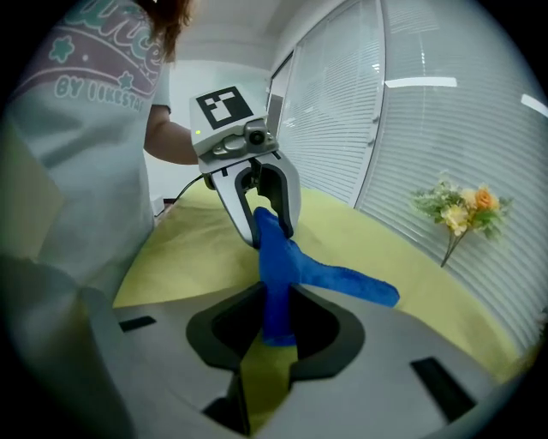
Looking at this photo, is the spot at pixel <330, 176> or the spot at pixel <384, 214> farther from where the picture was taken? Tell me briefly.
The spot at pixel <330, 176>, I'd say.
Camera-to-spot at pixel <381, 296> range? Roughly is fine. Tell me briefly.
It's about 115 millimetres away.
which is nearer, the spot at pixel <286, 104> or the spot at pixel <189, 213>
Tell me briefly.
The spot at pixel <189, 213> is closest.
